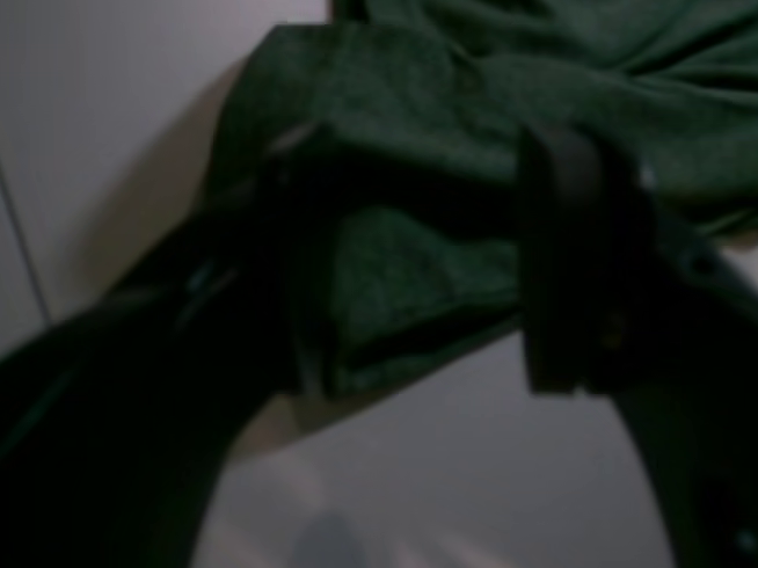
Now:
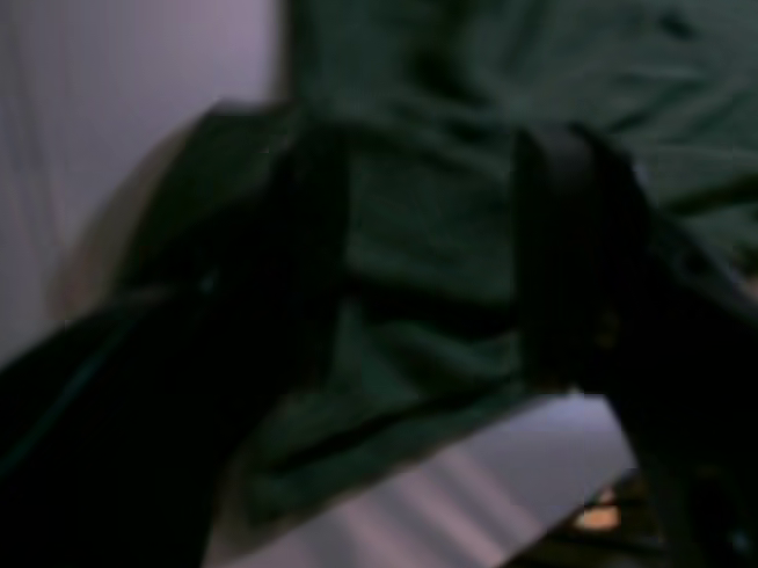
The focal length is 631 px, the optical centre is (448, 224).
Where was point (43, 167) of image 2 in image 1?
hidden
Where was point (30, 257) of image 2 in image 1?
hidden
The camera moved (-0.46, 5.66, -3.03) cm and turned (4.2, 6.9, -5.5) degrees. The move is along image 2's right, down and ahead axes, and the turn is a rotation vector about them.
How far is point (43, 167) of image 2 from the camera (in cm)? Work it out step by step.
Same point in image 1: hidden, so can't triangulate
Depth by eye ≈ 16.0 cm
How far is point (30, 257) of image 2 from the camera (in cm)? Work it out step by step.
Same point in image 1: hidden, so can't triangulate
Depth by eye ≈ 15.4 cm
